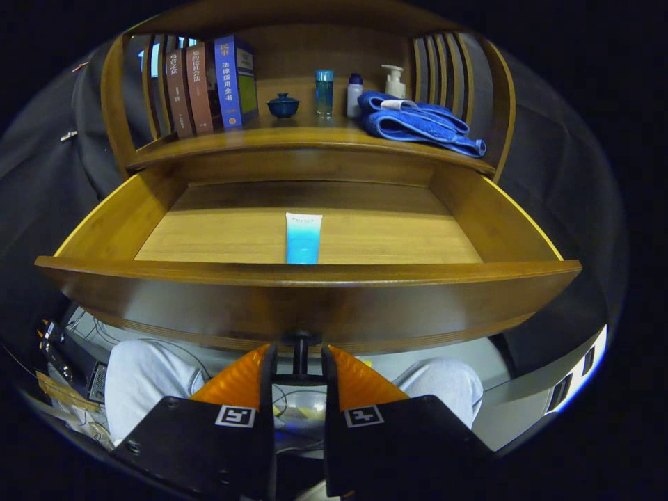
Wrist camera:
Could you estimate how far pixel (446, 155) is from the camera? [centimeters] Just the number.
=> 27.3
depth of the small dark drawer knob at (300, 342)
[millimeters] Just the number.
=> 130
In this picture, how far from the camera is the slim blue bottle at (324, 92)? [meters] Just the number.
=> 0.390
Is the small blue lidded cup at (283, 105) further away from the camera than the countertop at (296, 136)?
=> yes
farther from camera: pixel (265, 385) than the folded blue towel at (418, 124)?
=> no
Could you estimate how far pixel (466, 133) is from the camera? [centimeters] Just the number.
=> 29.2
